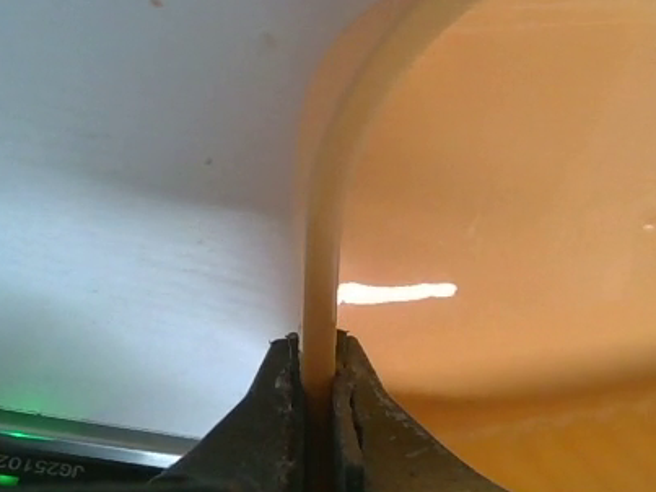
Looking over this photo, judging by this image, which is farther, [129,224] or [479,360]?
[479,360]

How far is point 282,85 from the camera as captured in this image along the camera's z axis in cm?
17.3

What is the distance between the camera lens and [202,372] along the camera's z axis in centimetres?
20.7

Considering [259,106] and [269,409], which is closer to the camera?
[269,409]

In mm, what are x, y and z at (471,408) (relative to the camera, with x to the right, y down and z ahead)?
(47, 54, 217)

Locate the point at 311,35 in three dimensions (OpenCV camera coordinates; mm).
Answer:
(-5, -56, 169)

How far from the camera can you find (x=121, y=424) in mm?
210

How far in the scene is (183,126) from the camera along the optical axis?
17.3 centimetres

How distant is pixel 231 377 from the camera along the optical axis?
20.9 centimetres

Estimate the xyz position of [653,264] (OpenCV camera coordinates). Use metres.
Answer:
(0.106, 0.006, 0.216)

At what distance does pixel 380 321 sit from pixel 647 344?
0.332ft

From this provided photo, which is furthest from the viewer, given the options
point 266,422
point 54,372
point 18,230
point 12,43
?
point 54,372

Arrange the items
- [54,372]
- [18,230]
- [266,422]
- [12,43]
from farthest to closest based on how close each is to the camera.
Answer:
1. [54,372]
2. [18,230]
3. [12,43]
4. [266,422]

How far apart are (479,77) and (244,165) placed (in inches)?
2.66

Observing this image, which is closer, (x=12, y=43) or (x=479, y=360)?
(x=12, y=43)

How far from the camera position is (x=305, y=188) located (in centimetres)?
18.7

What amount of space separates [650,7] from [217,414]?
6.98 inches

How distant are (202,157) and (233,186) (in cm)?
1.2

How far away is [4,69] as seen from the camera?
158 mm

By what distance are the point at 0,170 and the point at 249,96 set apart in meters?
0.071

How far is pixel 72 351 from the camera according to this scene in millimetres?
195

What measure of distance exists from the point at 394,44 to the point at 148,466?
0.155 metres

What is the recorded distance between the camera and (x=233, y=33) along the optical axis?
165mm
